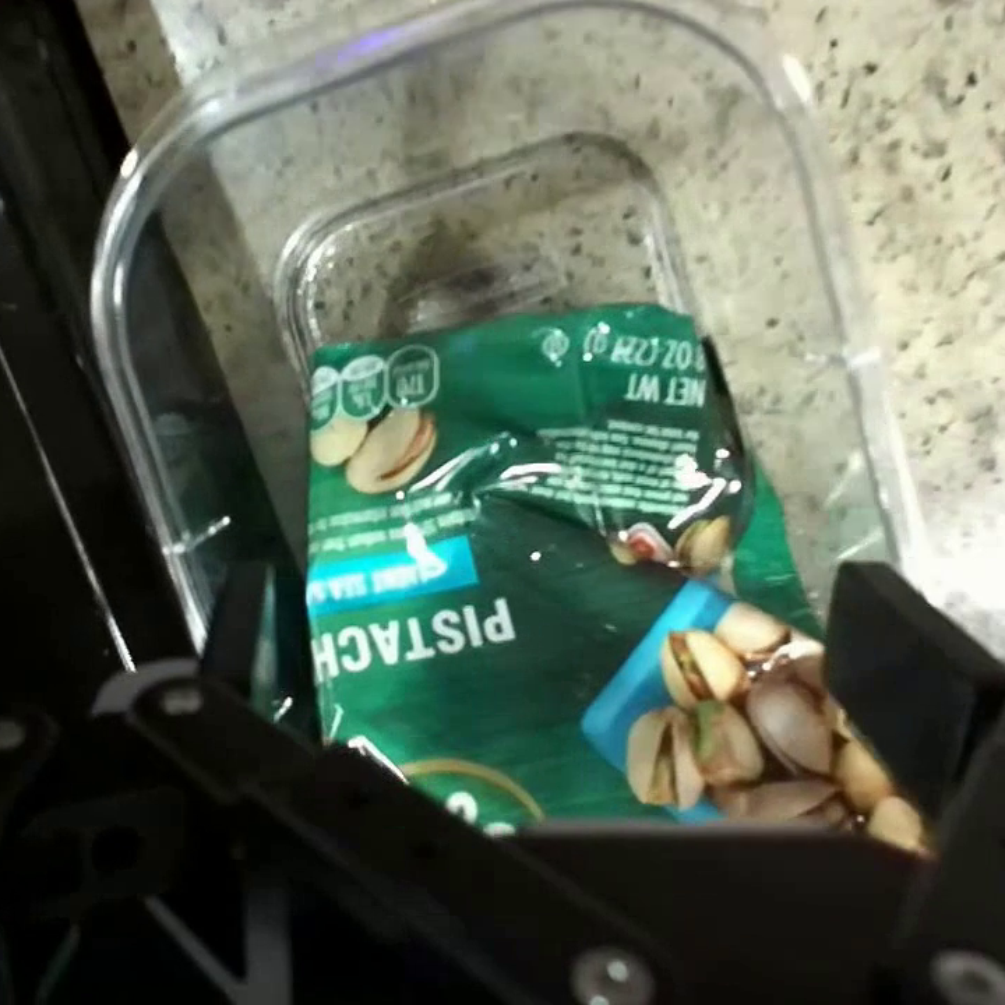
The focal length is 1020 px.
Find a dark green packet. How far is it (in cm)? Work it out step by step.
Location: (536, 476)
Endpoints: (308, 608), (789, 559)
Apparent span = √((789 - 308)² + (608 - 559)²) = 483 px
Actual span ≈ 9.3 cm
Depth = focal length × actual span / apparent span = 1020 × 9.3 / 483 = 19.6 cm
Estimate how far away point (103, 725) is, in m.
0.12
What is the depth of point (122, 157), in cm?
26.0
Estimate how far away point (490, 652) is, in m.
0.19
